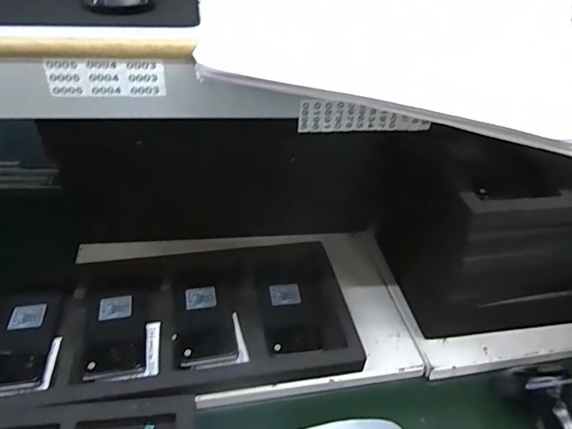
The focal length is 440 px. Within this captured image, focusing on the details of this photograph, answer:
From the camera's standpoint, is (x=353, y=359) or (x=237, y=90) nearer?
(x=237, y=90)

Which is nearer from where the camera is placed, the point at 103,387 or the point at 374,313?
the point at 103,387

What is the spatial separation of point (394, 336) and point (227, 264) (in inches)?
10.31

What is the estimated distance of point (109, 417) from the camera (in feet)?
1.505

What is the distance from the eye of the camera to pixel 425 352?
59.8cm

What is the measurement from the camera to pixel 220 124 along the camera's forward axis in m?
0.842

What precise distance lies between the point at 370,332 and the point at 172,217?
1.481ft

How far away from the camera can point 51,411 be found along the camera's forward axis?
45.9cm

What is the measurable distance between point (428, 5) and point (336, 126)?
137 millimetres

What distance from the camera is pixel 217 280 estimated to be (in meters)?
0.644

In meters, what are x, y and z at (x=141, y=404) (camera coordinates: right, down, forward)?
(-0.156, 0.204, 0.471)

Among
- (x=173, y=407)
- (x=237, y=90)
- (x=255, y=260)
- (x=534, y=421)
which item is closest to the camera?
(x=237, y=90)

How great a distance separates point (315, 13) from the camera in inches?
16.32

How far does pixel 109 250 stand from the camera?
709mm

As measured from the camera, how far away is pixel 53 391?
0.479 m

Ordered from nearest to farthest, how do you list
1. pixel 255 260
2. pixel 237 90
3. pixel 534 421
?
pixel 237 90, pixel 534 421, pixel 255 260

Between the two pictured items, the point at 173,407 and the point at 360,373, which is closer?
the point at 173,407

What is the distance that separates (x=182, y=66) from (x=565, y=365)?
0.622m

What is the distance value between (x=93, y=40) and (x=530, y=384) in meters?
0.574

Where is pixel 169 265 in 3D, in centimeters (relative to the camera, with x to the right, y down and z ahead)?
(-17.4, 7.7, 65.4)

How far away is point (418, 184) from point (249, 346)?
37.9 cm

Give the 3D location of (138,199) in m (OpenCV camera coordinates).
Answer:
(-0.277, -0.027, 0.824)

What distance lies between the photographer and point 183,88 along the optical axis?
368 mm
